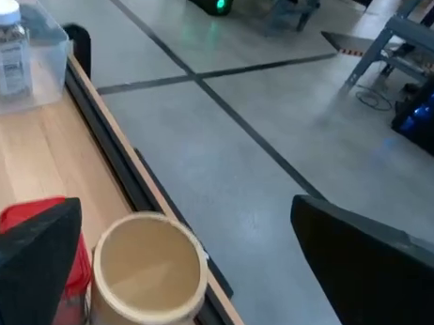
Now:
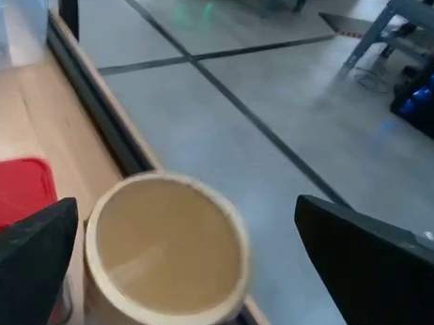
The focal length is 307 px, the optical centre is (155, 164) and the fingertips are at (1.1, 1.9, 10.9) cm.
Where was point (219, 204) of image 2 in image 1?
[188, 235]
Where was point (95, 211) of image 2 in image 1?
[100, 241]
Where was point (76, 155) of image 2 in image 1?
[90, 185]
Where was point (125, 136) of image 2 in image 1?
[132, 171]
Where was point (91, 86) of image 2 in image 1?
[102, 123]
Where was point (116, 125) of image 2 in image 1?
[124, 161]
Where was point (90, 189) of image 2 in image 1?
[102, 217]
